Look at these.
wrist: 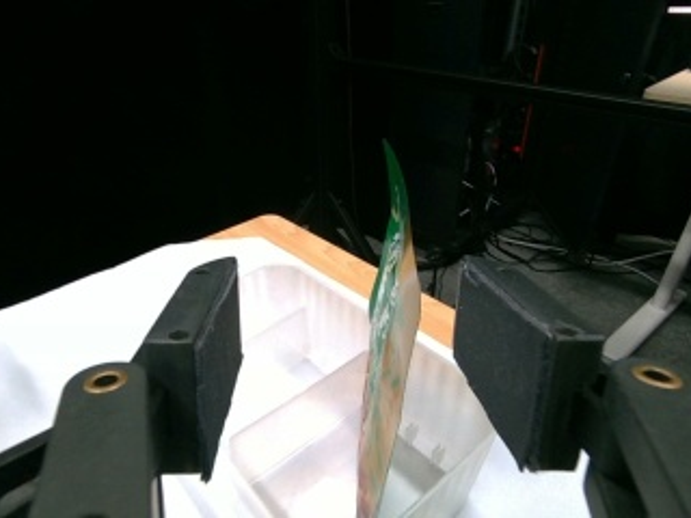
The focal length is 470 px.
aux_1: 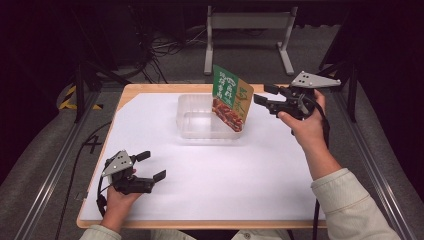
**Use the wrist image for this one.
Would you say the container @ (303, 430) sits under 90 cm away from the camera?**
yep

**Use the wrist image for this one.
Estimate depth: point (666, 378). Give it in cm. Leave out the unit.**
6.8

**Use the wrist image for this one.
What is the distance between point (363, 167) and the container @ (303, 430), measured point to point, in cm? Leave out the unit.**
145.7

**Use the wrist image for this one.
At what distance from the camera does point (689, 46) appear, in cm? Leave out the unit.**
156.7

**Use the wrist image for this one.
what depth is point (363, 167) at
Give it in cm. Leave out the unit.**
172.9

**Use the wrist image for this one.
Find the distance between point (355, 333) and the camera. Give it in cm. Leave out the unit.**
38.3

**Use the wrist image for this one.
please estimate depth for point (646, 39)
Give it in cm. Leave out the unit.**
124.0

